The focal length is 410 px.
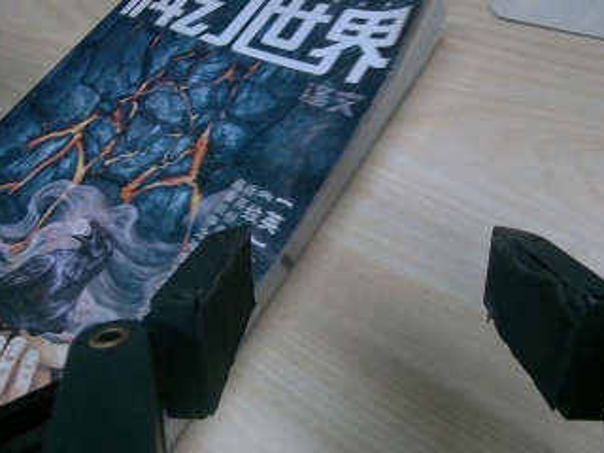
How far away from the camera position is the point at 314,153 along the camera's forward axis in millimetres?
167

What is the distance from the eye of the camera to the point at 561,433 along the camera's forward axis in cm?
11.1

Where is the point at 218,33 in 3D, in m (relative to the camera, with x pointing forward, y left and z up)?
(0.217, 0.043, 0.101)

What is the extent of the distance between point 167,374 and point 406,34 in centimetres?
17.2

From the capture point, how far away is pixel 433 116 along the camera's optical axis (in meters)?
0.17

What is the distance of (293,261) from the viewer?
0.15 meters

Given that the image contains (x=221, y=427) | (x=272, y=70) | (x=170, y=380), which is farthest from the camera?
(x=272, y=70)

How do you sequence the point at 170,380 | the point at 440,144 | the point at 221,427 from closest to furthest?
the point at 170,380 → the point at 221,427 → the point at 440,144

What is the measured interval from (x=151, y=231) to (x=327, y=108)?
3.52 inches

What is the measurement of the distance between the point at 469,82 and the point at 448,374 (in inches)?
4.74

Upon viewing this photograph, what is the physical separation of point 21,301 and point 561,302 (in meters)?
0.19

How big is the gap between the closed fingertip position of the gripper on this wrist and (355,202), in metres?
0.05

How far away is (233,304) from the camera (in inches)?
3.30

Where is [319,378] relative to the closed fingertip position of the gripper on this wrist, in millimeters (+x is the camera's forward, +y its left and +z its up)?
(25, 12, -44)

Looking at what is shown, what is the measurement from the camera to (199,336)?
0.07 m

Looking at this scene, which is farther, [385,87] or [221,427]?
[385,87]

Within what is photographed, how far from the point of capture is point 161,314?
0.07 meters

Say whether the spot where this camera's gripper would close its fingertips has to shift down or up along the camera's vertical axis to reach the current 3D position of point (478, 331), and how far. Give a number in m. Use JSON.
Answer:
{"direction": "down", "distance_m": 0.028}

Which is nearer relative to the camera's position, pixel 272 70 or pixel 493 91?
pixel 493 91

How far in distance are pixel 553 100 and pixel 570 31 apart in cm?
3.9

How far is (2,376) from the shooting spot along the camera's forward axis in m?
0.16

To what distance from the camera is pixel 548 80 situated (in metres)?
0.16

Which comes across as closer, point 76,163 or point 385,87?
point 385,87

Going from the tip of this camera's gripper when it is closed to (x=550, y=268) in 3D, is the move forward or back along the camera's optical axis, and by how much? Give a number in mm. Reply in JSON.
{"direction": "back", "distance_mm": 38}

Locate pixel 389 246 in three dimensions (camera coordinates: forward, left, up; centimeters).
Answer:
(14.9, -3.2, -0.7)

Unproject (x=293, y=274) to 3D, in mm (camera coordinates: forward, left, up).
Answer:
(155, 3, -18)

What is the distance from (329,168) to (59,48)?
202mm
